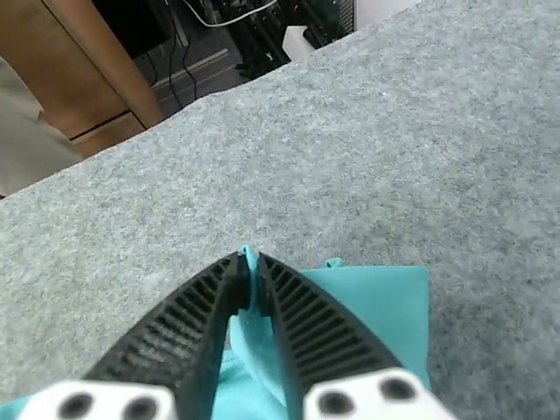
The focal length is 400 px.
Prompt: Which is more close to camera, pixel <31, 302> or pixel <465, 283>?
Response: Pixel <465, 283> is nearer the lens.

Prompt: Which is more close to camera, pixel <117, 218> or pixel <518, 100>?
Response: Pixel <518, 100> is nearer the lens.

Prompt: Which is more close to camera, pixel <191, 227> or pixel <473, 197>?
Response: Pixel <473, 197> is nearer the lens.

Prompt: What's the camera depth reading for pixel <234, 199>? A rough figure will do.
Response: Approximately 211 mm.

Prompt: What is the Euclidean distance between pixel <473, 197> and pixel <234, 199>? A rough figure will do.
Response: Roughly 116 mm in a straight line.

